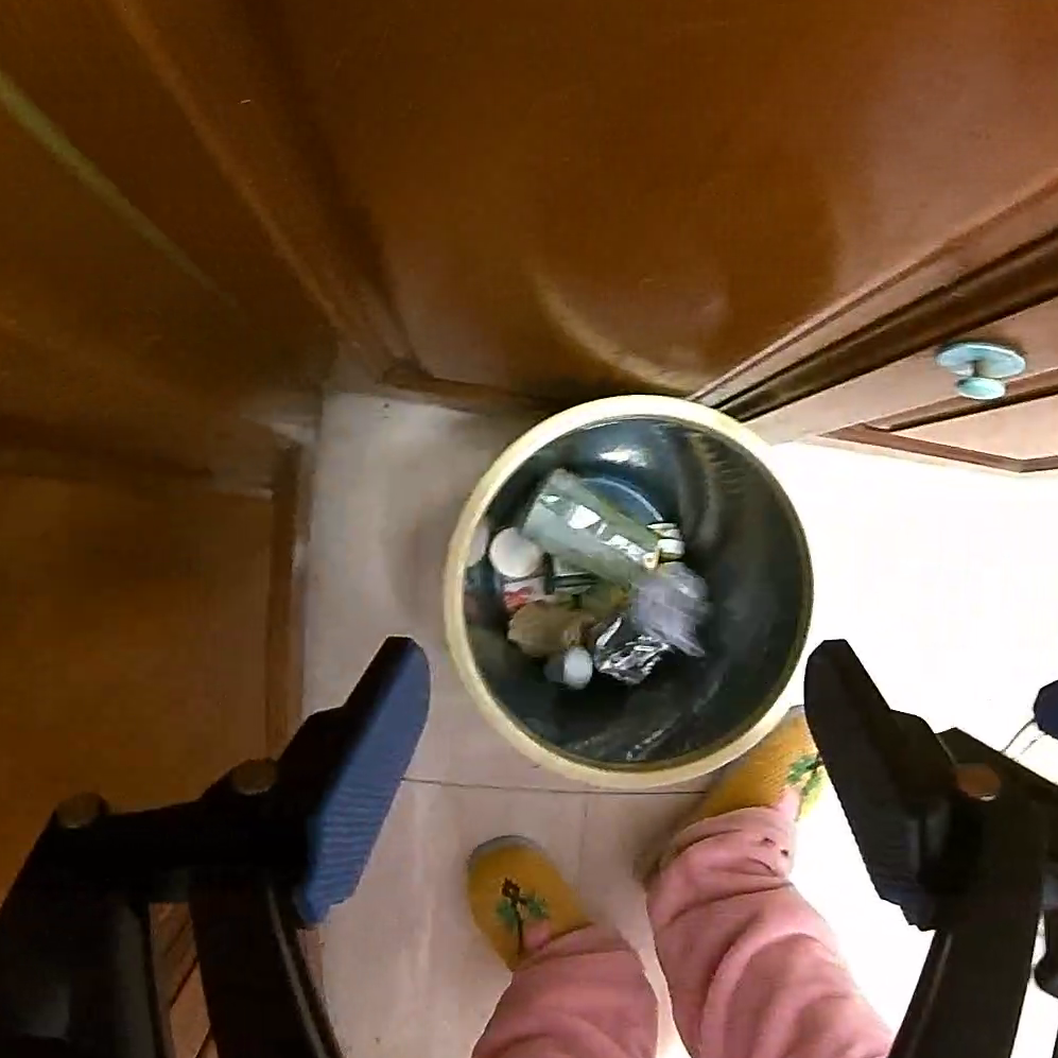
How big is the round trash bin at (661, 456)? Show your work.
Actual span ≈ 23.4 cm
Opposite edges: (628, 397), (628, 787)
Span in the image = 787 - 397 = 390 px
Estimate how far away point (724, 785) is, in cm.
61.4
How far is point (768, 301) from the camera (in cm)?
24.5
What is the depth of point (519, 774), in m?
0.587
